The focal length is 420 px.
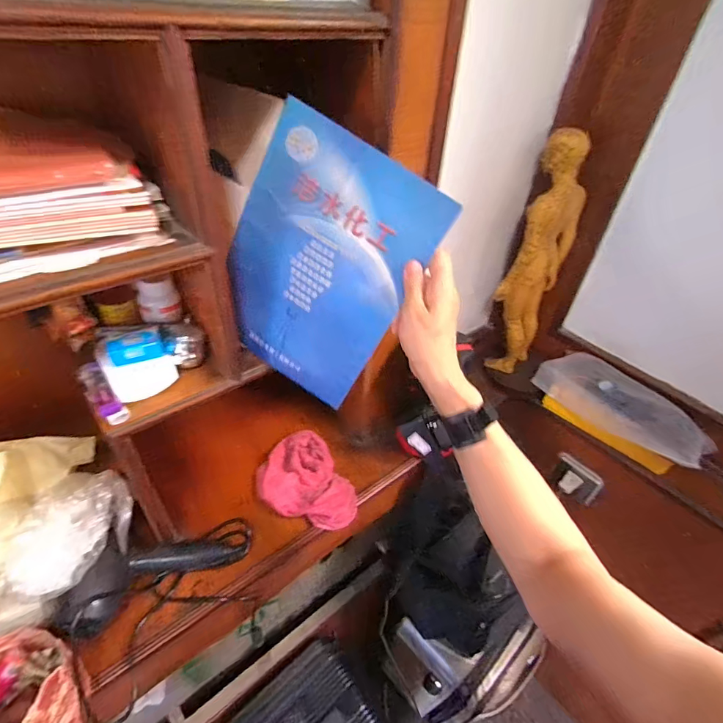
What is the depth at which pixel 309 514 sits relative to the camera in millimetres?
675

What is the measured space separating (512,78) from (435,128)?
325 mm

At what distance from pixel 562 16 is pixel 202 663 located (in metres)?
1.244

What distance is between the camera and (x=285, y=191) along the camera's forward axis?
0.454m

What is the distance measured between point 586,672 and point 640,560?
2.205ft

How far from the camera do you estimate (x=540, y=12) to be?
627 millimetres

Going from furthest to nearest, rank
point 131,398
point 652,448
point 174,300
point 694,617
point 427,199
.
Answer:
point 694,617 > point 652,448 > point 174,300 > point 131,398 > point 427,199

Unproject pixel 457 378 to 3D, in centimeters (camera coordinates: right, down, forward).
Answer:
(9.9, 1.8, 43.2)

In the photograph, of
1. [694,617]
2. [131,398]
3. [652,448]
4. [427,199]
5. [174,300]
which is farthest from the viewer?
[694,617]

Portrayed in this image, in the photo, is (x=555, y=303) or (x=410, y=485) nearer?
(x=410, y=485)

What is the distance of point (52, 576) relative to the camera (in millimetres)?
496

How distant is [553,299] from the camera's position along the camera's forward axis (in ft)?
3.054

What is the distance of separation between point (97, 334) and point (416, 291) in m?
0.403

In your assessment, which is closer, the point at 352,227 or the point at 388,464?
the point at 352,227

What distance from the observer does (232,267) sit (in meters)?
0.513

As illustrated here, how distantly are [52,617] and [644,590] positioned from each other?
3.404 ft

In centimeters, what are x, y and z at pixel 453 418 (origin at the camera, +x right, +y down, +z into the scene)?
(9.5, 5.9, 43.3)

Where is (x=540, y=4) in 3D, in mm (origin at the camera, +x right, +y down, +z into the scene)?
(265, -531, 623)

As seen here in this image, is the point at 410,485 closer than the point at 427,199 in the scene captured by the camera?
No

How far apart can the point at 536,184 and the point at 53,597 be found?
93.7 cm

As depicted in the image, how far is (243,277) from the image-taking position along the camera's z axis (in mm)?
509

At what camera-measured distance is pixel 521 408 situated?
37.64 inches

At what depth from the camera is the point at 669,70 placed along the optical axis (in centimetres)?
62.3
